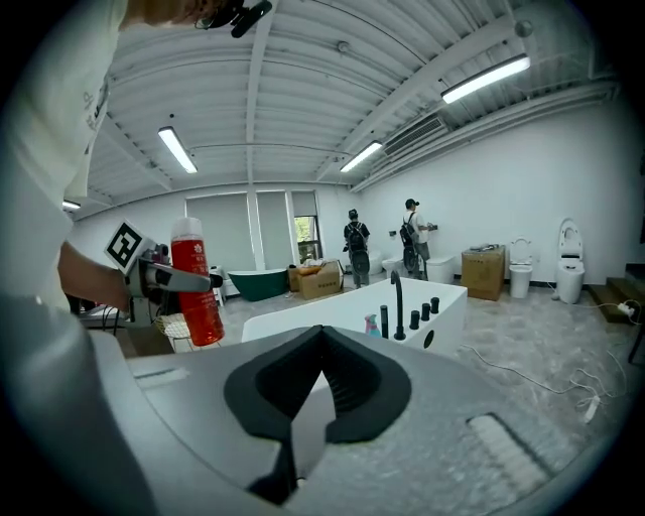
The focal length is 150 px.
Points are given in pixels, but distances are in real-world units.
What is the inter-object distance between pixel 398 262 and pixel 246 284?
3100 millimetres

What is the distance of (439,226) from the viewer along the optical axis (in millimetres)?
2520

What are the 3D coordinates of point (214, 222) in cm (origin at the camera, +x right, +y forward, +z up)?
(-253.4, 312.7, 83.2)

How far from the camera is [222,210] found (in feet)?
10.450

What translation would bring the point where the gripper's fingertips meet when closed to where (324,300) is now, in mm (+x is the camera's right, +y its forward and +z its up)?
(24, 1067, -288)

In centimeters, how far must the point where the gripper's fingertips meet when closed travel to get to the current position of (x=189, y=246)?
23.4

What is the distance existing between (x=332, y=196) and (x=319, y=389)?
4.330 meters

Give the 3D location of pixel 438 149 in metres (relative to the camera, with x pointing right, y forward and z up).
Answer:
(2.173, 2.076, 2.005)

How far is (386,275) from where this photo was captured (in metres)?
3.459

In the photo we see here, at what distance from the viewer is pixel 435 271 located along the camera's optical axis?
212.9 cm

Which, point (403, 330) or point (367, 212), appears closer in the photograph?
point (403, 330)

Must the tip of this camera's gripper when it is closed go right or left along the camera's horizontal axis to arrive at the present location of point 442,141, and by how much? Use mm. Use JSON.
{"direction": "right", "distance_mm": 1961}

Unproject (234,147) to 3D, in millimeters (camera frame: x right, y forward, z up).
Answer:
(-1479, 2052, 1860)

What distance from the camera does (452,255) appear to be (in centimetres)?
236.0

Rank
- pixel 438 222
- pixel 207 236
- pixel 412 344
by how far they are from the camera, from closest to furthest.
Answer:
pixel 412 344
pixel 438 222
pixel 207 236

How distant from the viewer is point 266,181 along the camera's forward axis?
10.763 feet

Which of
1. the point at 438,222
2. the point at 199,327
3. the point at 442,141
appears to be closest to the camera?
the point at 199,327

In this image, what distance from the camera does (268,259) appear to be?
11.958 feet

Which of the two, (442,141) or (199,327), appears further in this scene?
(442,141)

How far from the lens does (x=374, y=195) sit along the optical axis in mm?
3929

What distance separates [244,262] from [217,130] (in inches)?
107.32

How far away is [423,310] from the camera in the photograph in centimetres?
64.3

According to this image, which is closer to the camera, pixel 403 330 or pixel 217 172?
pixel 403 330

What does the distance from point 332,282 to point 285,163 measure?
2.635 m

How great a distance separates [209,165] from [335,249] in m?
3.570

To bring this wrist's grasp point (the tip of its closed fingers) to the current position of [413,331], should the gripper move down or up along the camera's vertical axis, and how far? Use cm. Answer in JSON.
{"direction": "down", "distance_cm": 27.5}

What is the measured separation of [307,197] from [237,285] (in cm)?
280.3
